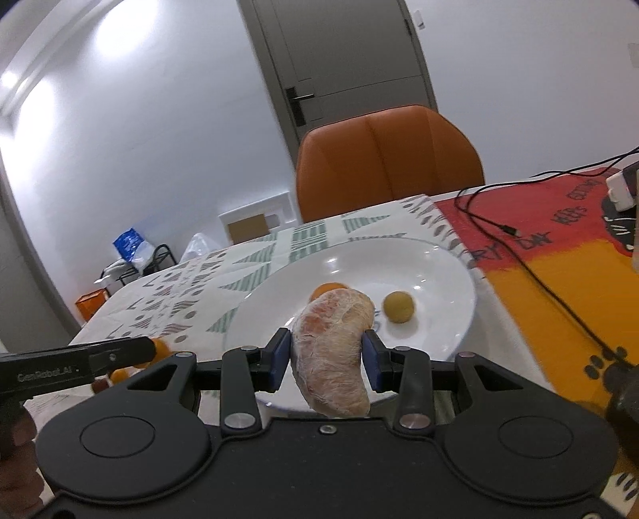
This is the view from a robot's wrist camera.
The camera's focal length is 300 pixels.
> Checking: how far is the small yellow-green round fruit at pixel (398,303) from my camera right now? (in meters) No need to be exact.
0.23 meters
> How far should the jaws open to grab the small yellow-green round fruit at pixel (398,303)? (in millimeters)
25 millimeters
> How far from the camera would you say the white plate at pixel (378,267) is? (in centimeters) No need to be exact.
29 centimeters
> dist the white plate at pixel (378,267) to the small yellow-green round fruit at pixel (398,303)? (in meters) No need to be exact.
0.07 meters
